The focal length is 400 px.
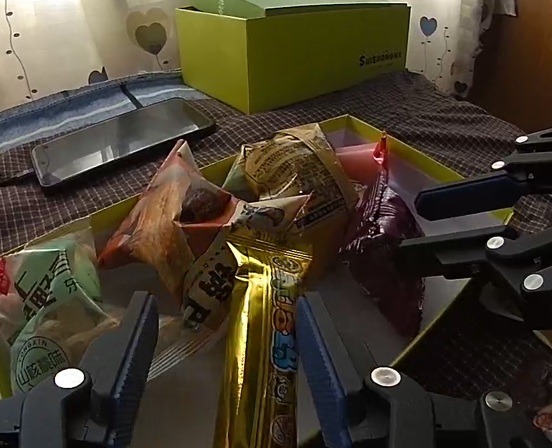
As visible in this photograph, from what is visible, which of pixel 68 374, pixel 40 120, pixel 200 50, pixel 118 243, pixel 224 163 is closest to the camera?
pixel 68 374

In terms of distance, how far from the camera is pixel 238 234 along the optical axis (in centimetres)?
15.8

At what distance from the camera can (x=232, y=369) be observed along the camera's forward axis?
107mm

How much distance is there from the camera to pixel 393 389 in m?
0.077

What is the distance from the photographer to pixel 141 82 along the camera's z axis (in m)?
0.419

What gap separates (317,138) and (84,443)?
0.191 meters

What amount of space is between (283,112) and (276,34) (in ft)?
0.247

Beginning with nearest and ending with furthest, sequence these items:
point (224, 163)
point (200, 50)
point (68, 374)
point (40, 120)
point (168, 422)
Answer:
point (68, 374)
point (168, 422)
point (224, 163)
point (40, 120)
point (200, 50)

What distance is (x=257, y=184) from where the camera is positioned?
0.200 m

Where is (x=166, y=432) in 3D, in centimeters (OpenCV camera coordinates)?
(-4.3, 8.7, 14.2)

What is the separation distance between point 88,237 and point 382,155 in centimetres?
17.9

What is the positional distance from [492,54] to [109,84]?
0.939 metres

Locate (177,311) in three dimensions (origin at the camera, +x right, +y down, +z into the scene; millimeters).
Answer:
(-39, 36, 153)

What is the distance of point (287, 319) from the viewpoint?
0.120 m

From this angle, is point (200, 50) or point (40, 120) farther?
point (200, 50)

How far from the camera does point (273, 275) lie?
13.3 cm

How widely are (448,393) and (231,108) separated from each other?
1.068 feet

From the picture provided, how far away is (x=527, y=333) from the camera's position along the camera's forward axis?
0.188m

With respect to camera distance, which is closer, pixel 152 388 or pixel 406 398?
pixel 406 398

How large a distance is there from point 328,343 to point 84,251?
11.0 cm

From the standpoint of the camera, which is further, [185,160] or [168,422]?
[185,160]

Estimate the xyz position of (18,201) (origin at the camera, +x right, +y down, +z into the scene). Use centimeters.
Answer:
(-18.9, -1.5, 24.6)

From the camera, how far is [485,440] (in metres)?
0.063
